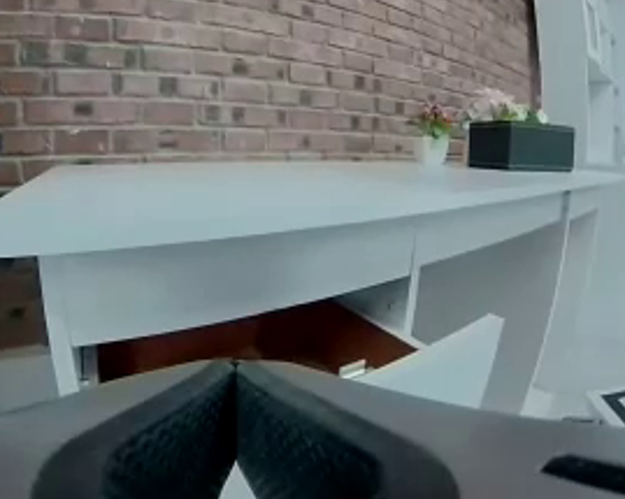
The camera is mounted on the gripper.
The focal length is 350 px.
I'd like the distance from the camera to point (x=198, y=154). Report lengths in cm.

75 cm

i need the depth for point (x=403, y=17)
Report lengths in cm.

103 cm

How far off is point (x=259, y=219) from whoever took this picture, in cm?

17 cm

Tell me how far into the scene point (x=235, y=89) sits, measured from the camera. Report lengths in cm.

76 cm

Along the viewing direction, how far away is point (x=310, y=379), in cm?

10 cm

Which of point (x=523, y=56) or point (x=22, y=302) is the shorter distance from the camera?

point (x=22, y=302)

Straight-line distance, point (x=259, y=219) to point (x=403, y=17), in cm?

119 cm

